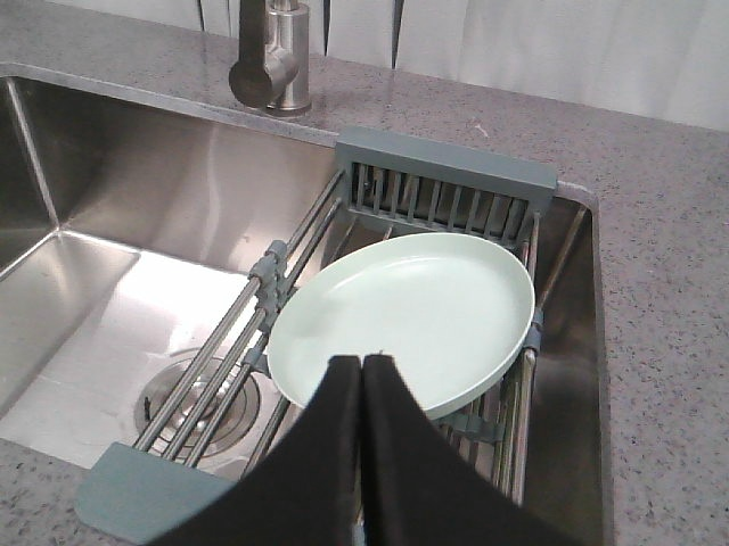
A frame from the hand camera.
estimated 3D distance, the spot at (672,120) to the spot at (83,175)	626 mm
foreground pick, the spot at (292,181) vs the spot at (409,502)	the spot at (409,502)
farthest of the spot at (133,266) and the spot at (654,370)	the spot at (133,266)
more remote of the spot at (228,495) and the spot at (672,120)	the spot at (672,120)
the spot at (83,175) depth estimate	627 mm
